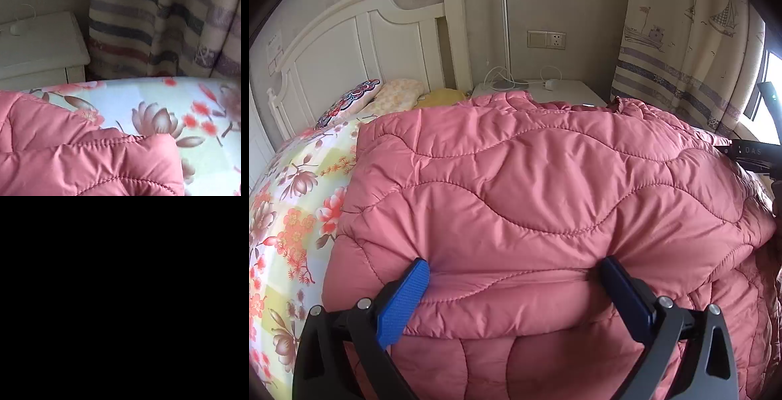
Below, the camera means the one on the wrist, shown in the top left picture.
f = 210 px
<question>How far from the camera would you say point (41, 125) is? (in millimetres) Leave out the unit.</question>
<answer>139</answer>
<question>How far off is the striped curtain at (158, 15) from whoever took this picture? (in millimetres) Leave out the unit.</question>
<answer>403</answer>
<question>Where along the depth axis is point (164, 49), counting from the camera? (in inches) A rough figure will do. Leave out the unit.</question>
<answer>18</answer>
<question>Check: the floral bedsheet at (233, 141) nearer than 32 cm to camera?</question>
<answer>Yes</answer>
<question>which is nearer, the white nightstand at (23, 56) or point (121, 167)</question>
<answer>point (121, 167)</answer>
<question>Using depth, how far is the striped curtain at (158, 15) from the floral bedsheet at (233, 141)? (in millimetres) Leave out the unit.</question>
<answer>299</answer>
